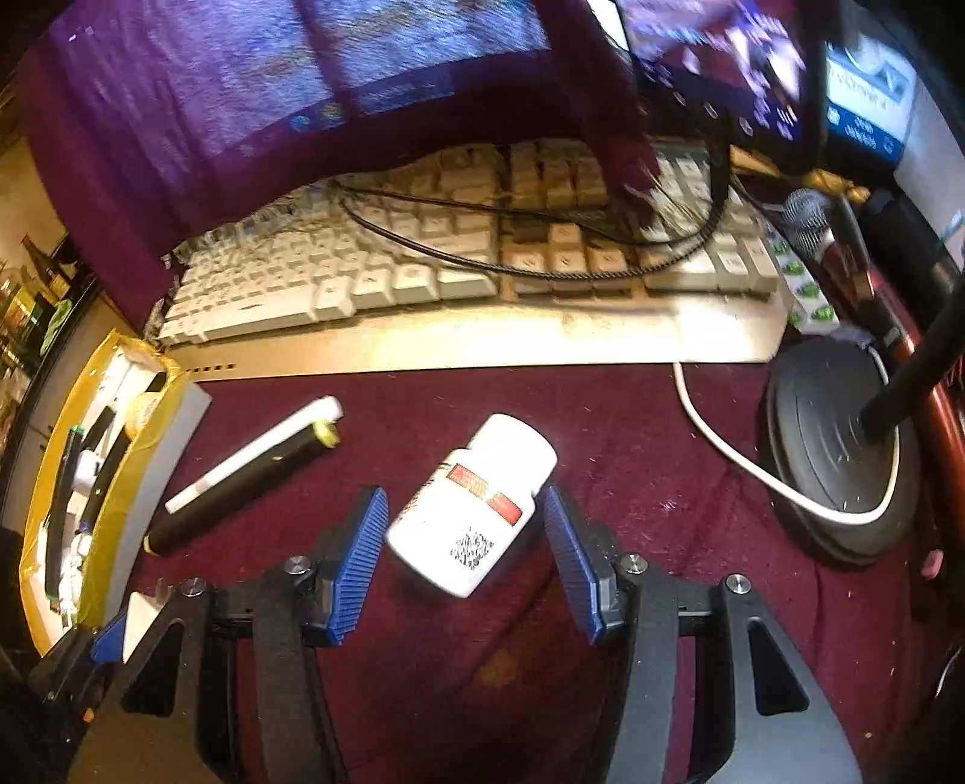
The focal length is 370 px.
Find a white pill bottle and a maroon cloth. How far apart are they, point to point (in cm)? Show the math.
White pill bottle: pixel (457, 526), depth: about 10.4 cm
Maroon cloth: pixel (487, 687), depth: about 9.7 cm
Offset in the image plane: about 6.1 cm
Depth offset = 10.4 - 9.7 = 0.7 cm
Total distance = sqrt(offset in the image plane^2 + depth offset^2) = sqrt(6.1^2 + 0.7^2) = 6.1 cm
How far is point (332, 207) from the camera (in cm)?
21.6
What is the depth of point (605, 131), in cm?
11.4
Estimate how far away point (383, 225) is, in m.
0.20
